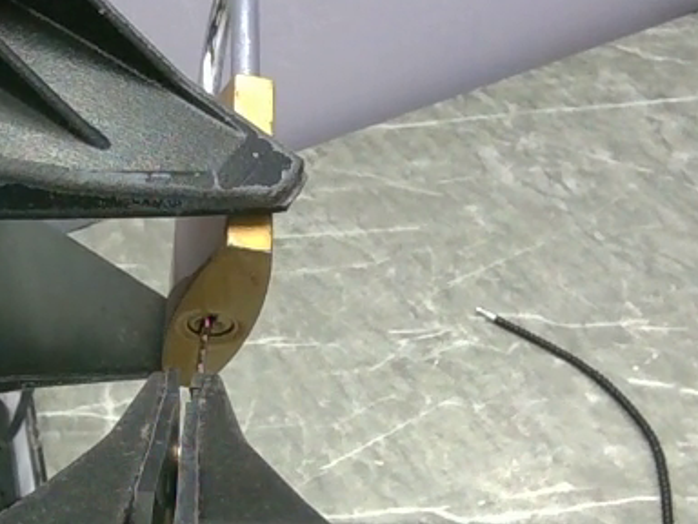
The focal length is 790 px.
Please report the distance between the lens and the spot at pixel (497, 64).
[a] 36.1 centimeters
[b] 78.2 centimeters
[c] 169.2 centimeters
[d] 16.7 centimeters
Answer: b
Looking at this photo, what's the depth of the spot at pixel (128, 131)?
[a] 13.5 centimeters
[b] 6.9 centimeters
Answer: a
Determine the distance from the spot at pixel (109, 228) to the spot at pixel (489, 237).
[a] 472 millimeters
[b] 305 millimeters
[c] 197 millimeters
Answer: b
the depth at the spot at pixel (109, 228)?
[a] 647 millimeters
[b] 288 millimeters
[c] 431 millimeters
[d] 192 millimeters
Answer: a
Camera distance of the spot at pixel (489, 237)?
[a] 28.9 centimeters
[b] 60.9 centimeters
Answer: b
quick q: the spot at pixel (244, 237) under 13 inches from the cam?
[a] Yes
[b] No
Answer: a
